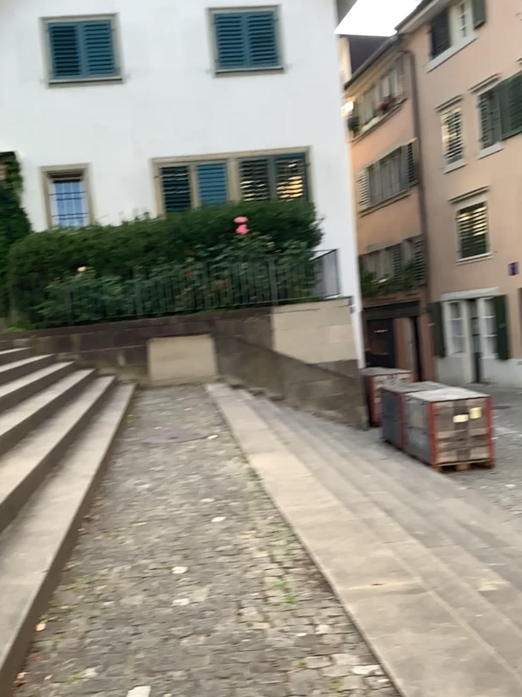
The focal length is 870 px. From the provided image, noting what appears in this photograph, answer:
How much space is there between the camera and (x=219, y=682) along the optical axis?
257 centimetres

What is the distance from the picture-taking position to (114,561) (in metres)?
3.93

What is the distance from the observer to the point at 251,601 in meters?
3.29

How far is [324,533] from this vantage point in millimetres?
4191

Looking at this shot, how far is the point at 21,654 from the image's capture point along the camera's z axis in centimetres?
265

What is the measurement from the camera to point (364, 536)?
4097 mm

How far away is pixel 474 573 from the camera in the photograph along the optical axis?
383cm

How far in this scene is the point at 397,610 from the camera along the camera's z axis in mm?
3103

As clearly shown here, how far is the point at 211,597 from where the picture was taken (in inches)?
132
